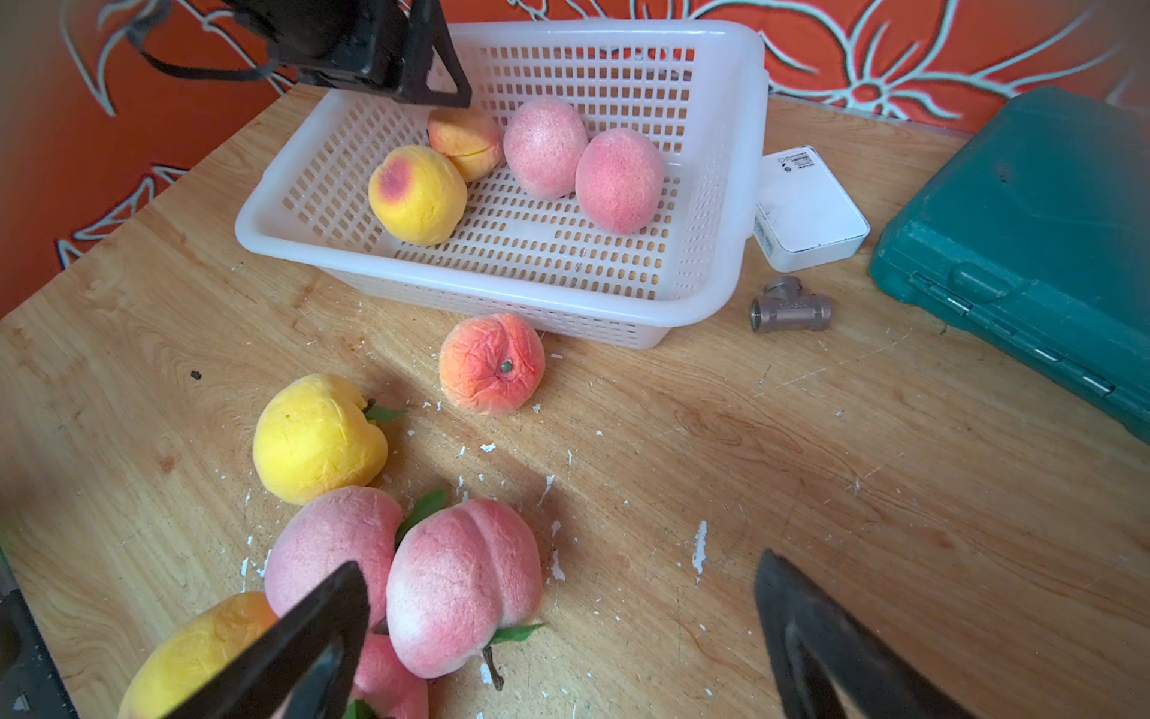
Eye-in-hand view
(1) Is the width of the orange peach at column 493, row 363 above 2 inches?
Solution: yes
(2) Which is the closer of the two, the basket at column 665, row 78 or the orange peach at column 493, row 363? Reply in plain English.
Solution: In the comparison between the basket at column 665, row 78 and the orange peach at column 493, row 363, the closer to the camera is the orange peach.
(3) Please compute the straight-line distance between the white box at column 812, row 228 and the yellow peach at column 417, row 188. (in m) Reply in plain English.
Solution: A string stretched from the white box at column 812, row 228 to the yellow peach at column 417, row 188 would measure 0.319 metres.
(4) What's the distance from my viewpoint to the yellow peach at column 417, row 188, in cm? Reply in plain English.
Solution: The yellow peach at column 417, row 188 has a depth from the camera of 33.2 centimetres.
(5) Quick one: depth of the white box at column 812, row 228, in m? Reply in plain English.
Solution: The depth of the white box at column 812, row 228 is 0.316 metres.
